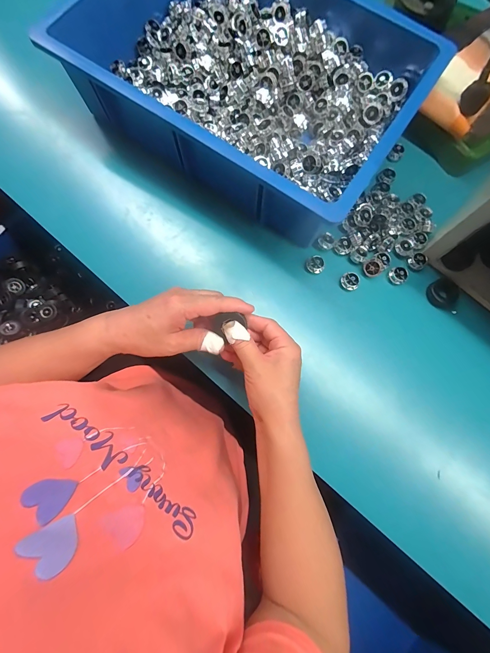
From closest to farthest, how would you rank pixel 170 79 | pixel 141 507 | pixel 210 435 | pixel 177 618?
1. pixel 177 618
2. pixel 141 507
3. pixel 210 435
4. pixel 170 79

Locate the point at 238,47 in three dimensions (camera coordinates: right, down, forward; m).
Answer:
(-0.009, -0.403, 0.424)

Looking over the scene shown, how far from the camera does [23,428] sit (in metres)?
0.221

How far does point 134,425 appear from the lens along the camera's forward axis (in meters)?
0.287

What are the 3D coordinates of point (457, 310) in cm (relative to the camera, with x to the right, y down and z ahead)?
(30.6, -2.4, 42.3)

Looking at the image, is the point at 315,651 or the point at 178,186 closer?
the point at 315,651

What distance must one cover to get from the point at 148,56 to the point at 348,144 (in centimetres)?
34.5

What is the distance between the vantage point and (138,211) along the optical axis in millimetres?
435

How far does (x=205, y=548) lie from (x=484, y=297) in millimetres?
471

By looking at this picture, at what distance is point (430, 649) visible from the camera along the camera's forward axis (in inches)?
22.65

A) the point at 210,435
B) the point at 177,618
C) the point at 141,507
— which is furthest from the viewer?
the point at 210,435

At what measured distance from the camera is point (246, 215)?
42.1 cm

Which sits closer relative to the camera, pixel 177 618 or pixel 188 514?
pixel 177 618

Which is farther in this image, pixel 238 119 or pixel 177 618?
pixel 238 119

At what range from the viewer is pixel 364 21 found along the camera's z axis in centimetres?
42.6

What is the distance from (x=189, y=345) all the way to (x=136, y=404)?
88mm

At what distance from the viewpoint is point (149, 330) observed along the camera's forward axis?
0.949 feet

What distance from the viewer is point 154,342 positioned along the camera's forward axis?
0.295m

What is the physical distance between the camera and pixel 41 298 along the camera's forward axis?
61.5 centimetres

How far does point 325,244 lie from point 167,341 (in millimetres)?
265

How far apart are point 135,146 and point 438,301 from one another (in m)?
0.508

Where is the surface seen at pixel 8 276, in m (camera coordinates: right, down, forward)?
(-0.511, -0.109, 0.634)

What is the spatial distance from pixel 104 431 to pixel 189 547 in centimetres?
11.4
